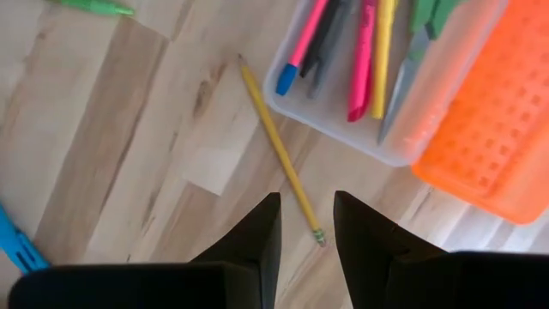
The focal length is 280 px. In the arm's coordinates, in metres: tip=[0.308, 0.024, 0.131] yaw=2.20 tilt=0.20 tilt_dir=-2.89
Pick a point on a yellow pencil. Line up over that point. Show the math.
Yellow pencil: pixel (282, 154)
Where the gripper would land: (281, 149)
Error right in the image ≈ 0.001 m
Error up in the image ≈ -0.004 m
Image right, in the arm's axes = (cos(yaw), sin(yaw)) = (cos(2.20), sin(2.20)) = (-0.589, 0.808)
Image up, in the arm's axes = (-sin(yaw), cos(yaw)) = (-0.808, -0.589)
Move = error right × image right + error up × image up = 0.001 × (-0.589, 0.808) + (-0.004) × (-0.808, -0.589) = (0.003, 0.003) m
Goal = tip + move = (0.308, 0.024) + (0.003, 0.003) = (0.311, 0.027) m
Distance to move = √(0.003² + 0.003²) = 0.004 m
Lined up before moving (within 0.02 m)? 0.004 < 0.02, so yes
